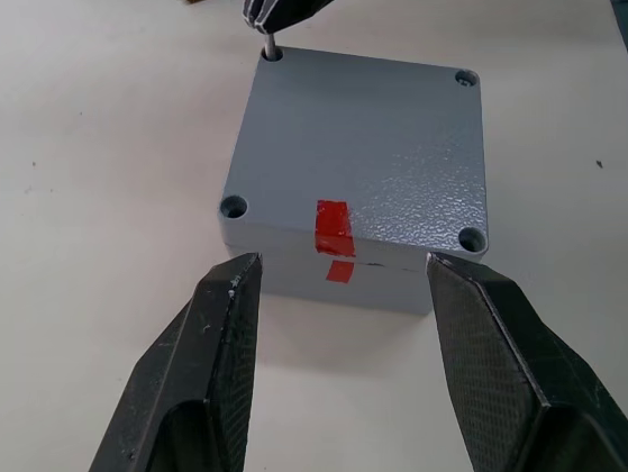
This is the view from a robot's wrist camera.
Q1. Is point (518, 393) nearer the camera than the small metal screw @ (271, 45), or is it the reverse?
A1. point (518, 393)

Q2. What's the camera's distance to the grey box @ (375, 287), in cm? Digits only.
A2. 14.8

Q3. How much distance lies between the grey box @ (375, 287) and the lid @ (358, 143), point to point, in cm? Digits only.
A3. 4.7

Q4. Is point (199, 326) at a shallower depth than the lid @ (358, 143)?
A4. yes

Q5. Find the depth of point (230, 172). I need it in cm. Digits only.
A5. 12.7

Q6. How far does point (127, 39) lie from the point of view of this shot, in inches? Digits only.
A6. 8.9

